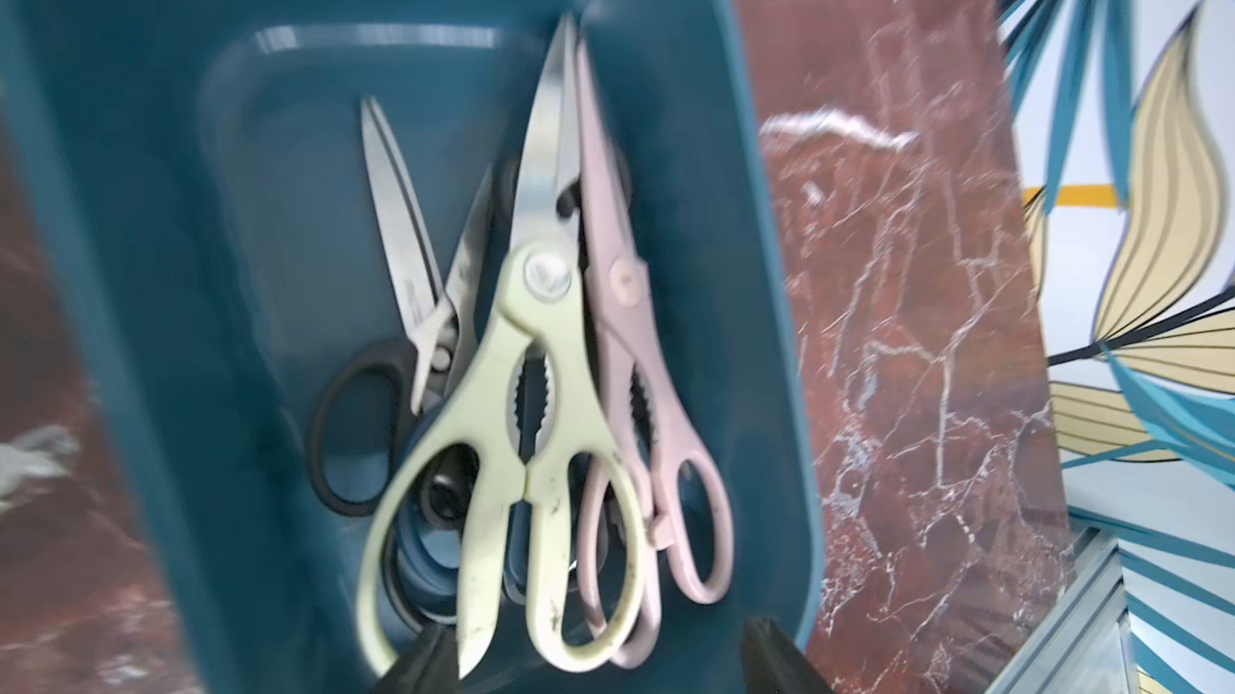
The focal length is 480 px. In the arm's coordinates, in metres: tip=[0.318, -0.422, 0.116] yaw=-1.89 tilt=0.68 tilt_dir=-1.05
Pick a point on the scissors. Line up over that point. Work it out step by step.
Scissors: at (545, 281)
Spot straight below the gripper: (506, 545)
Offset right in the image ≈ 0.010 m
Offset up in the image ≈ 0.077 m
Image right, in the arm's axes = (cos(yaw), sin(yaw)) = (cos(-1.89), sin(-1.89)) = (-0.314, -0.949)
Image up, in the arm's axes = (-sin(yaw), cos(yaw)) = (0.949, -0.314)
Move = offset right × image right + offset up × image up = 0.010 × (-0.314, -0.949) + 0.077 × (0.949, -0.314) = (0.070, -0.034) m
New position = tip + move = (0.318, -0.422) + (0.070, -0.034) = (0.388, -0.456) m
Distance to move = √(0.070² + (-0.034)²) = 0.078 m
Already lined up (within 0.02 m)? 0.078 ≥ 0.02, so no
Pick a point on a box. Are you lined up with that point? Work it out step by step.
Box: at (140, 316)
Spot straight below the gripper: (506, 545)
Offset right in the image ≈ -0.082 m
Offset up in the image ≈ 0.060 m
Image right, in the arm's axes = (cos(yaw), sin(yaw)) = (cos(-1.89), sin(-1.89)) = (-0.314, -0.949)
Image up, in the arm's axes = (-sin(yaw), cos(yaw)) = (0.949, -0.314)
Move = offset right × image right + offset up × image up = -0.082 × (-0.314, -0.949) + 0.060 × (0.949, -0.314) = (0.083, 0.059) m
New position = tip + move = (0.318, -0.422) + (0.083, 0.059) = (0.401, -0.363) m
Distance to move = √(0.083² + 0.059²) = 0.102 m
Lined up (within 0.02 m)? 0.102 ≥ 0.02, so no
